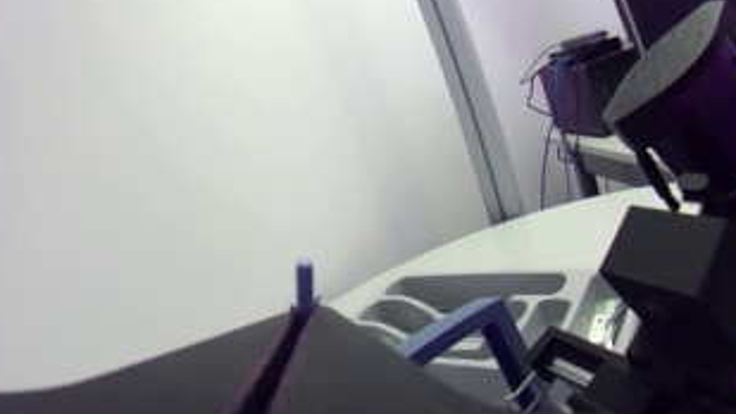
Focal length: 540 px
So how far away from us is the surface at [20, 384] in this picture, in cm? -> 55.9 cm
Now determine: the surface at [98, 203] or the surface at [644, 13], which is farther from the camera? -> the surface at [644, 13]
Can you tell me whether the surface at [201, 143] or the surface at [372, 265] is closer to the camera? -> the surface at [201, 143]
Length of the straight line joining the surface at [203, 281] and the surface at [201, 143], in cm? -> 21.6 cm
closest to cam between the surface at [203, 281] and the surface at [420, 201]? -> the surface at [203, 281]
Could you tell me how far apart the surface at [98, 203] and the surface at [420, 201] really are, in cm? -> 71.8 cm
